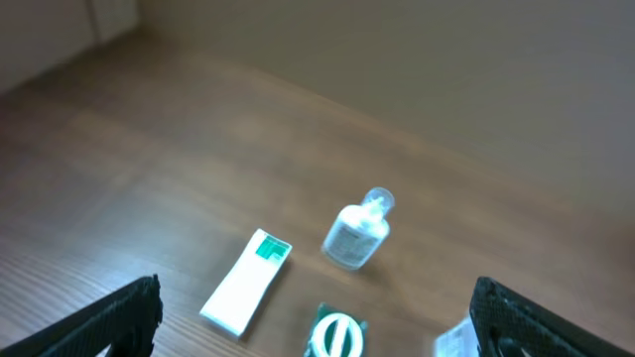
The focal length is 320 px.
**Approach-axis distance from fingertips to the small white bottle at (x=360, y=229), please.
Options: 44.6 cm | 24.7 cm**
24.7 cm

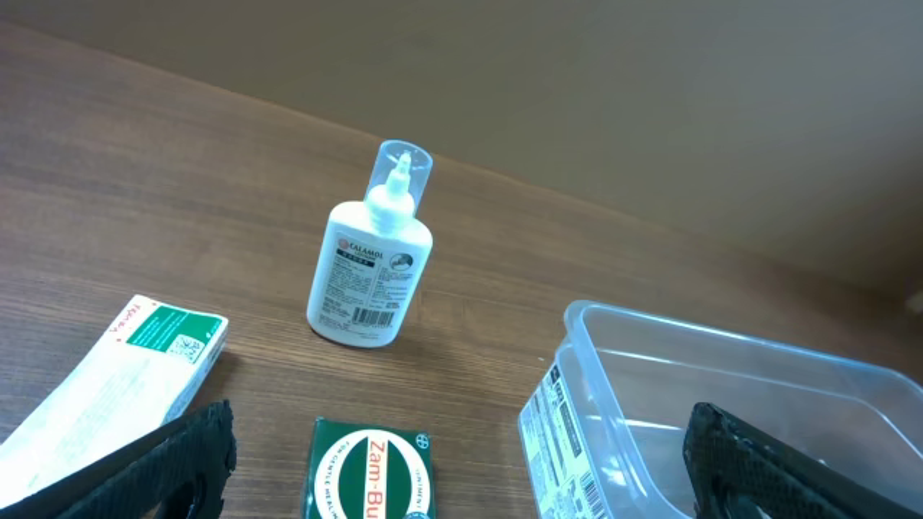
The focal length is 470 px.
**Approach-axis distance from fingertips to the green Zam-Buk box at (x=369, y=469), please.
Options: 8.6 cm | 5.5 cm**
8.6 cm

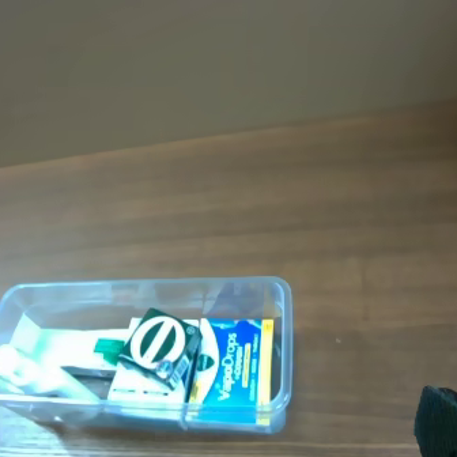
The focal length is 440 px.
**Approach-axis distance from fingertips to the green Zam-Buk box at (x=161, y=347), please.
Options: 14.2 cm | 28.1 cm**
28.1 cm

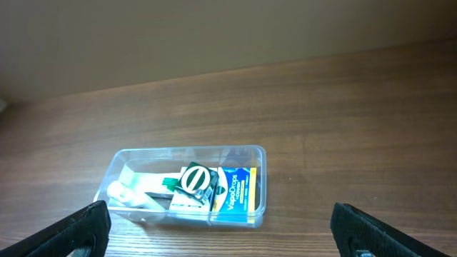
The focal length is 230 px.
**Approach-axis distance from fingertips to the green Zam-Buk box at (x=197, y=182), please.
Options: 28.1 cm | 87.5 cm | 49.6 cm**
28.1 cm

